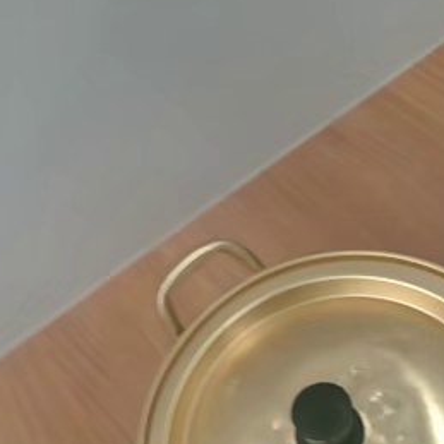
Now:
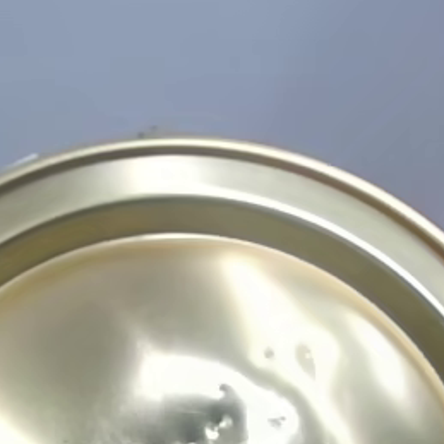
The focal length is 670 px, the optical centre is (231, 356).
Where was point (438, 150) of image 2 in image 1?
out of view
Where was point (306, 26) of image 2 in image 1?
out of view
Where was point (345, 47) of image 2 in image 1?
out of view
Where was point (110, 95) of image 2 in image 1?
out of view
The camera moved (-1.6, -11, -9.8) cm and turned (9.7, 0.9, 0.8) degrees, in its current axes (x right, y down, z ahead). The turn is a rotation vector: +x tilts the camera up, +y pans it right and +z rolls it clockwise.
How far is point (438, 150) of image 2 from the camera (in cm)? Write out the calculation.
Same point in image 1: out of view, so can't triangulate
Depth ≈ 44.9 cm
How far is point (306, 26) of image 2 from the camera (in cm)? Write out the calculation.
Same point in image 1: out of view, so can't triangulate
Depth ≈ 33.0 cm
